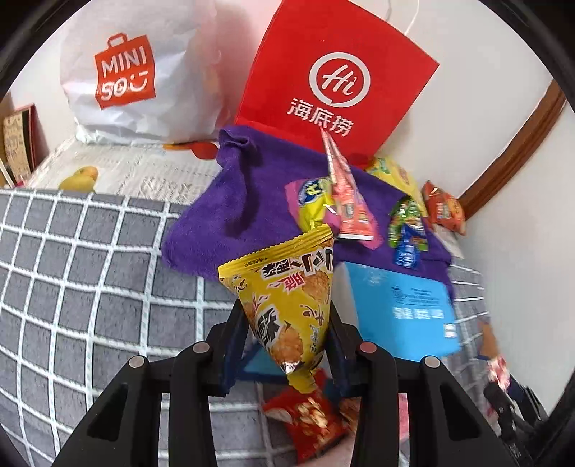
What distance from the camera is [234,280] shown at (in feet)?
0.340

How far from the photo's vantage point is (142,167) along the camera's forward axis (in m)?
0.212

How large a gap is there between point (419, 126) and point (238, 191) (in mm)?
435

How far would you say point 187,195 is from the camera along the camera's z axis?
21.5 centimetres

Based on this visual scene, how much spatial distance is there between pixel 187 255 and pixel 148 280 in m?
0.038

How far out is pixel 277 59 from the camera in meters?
0.197

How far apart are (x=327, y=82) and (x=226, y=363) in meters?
0.313

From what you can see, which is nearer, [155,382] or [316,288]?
[155,382]

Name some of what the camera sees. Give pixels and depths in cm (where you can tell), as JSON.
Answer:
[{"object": "red nut packet", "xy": [309, 420], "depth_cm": 11.4}, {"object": "blue tissue pack", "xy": [399, 313], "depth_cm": 15.1}, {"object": "white shopping bag", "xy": [144, 72]}, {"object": "grey checked bed cover", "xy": [90, 287]}, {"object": "yellow snack packet", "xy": [288, 298], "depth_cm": 8.8}, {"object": "red paper bag", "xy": [338, 83], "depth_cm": 22.5}]

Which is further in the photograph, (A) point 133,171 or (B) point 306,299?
(A) point 133,171

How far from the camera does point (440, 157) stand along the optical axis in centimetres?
42.1

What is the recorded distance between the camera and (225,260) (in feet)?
0.530

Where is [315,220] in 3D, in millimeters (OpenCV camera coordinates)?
(30, -28, 207)

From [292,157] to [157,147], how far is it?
195mm

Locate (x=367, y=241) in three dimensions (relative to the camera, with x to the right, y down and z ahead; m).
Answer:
(0.079, -0.007, 0.199)

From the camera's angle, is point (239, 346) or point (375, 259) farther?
point (375, 259)

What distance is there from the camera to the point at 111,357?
0.344 feet

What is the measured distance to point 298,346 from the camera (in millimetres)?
76
